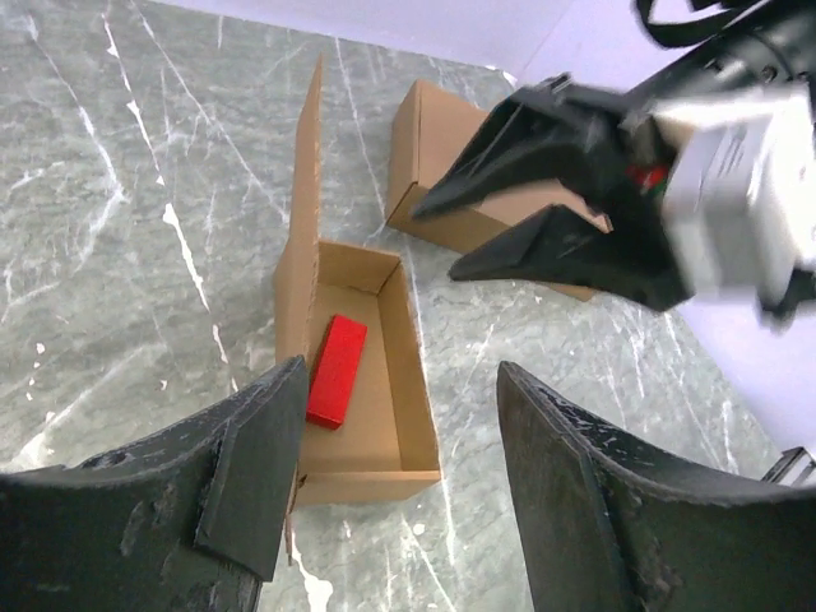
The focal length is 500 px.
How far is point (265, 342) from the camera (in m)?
0.36
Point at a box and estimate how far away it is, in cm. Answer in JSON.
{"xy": [380, 458], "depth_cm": 35.7}
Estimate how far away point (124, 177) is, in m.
0.38
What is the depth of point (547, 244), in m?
0.25
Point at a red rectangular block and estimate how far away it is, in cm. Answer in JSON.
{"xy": [338, 360], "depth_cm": 36.5}
